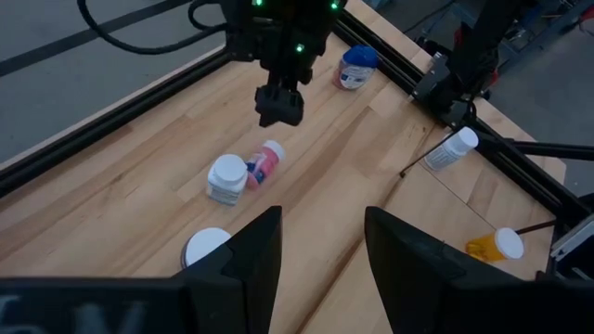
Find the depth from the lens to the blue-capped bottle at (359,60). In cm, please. 57.2 centimetres
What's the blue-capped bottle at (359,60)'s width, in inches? 2.7 inches
